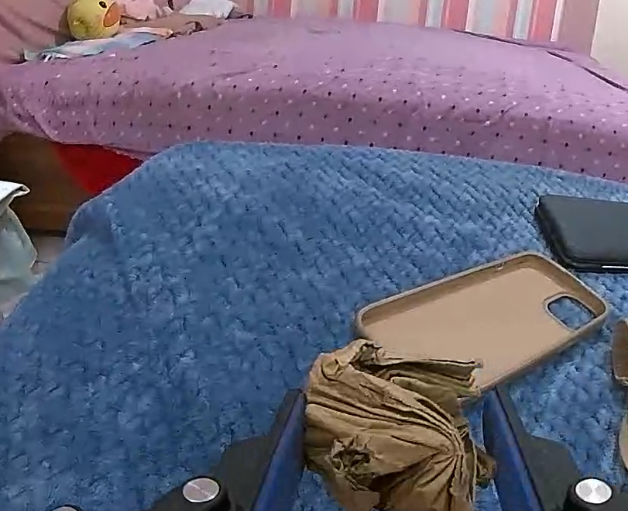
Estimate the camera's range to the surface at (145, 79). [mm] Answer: Around 1000 mm.
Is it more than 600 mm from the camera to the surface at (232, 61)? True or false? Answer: True.
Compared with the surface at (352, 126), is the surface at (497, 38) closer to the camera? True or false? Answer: False.
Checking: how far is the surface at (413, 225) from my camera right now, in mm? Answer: I'd estimate 327 mm.
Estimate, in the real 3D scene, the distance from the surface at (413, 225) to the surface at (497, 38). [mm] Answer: Looks like 2312 mm.
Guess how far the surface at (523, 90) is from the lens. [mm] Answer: Estimated at 906 mm.
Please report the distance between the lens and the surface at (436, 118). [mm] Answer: I'd estimate 892 mm.
